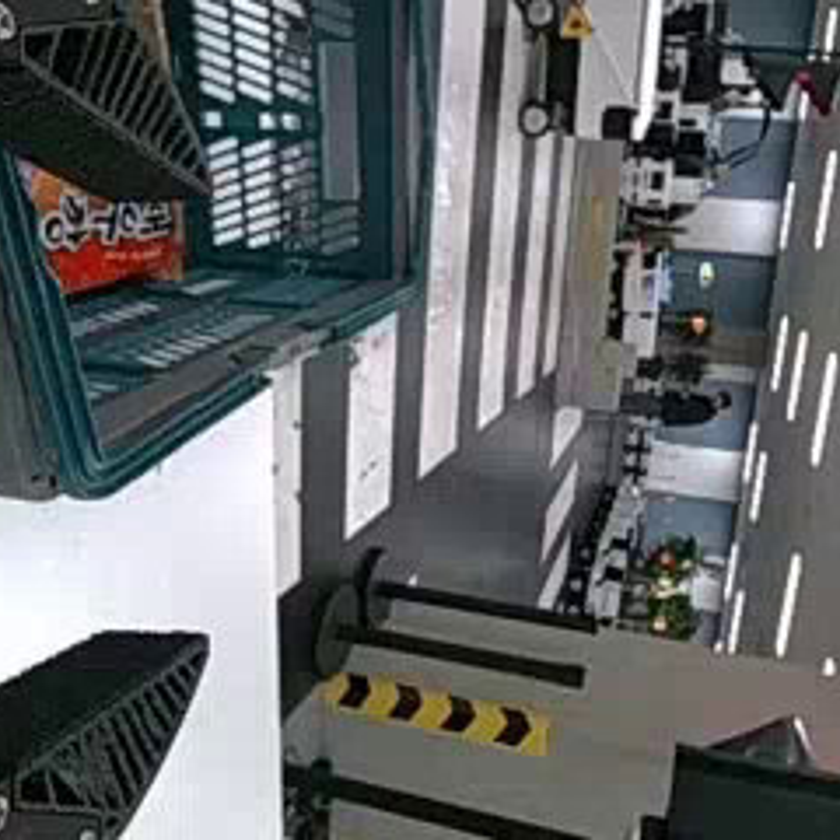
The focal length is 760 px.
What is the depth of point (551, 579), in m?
8.167
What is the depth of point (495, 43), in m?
3.603
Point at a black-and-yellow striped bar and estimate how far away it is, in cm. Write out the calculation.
Pixel: (491, 726)
Edges: (326, 689), (549, 737)
Size in the image = sqrt((549 - 326)^2 + (737 - 689)^2) = 228 px
Physical size: about 78.7 cm
Depth = focal length * physical size / size in the image = 760 * 78.7 / 228 = 262.3 cm
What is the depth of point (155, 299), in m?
0.415
